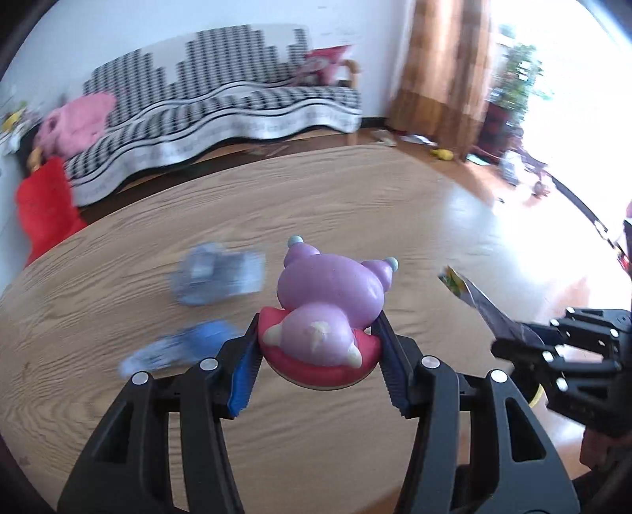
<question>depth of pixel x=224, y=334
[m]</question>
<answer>0.190 m from the camera.</answer>
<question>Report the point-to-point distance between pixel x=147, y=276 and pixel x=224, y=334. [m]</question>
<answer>Approximately 0.164 m.</answer>
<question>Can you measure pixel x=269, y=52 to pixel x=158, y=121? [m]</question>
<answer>approx 0.854 m</answer>
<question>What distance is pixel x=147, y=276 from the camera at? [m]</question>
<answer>It's about 0.261 m away.</answer>
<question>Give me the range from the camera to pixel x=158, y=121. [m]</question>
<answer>Its depth is about 0.729 m.</answer>
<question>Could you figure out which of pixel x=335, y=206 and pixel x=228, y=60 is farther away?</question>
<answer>Pixel x=228, y=60.</answer>
